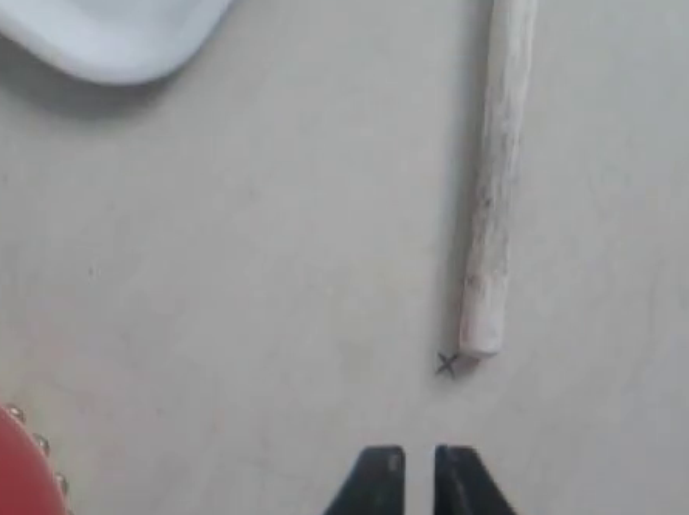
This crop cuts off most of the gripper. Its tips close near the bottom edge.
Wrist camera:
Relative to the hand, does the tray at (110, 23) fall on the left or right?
left

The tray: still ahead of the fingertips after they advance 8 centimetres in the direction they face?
yes

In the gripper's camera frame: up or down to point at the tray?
up

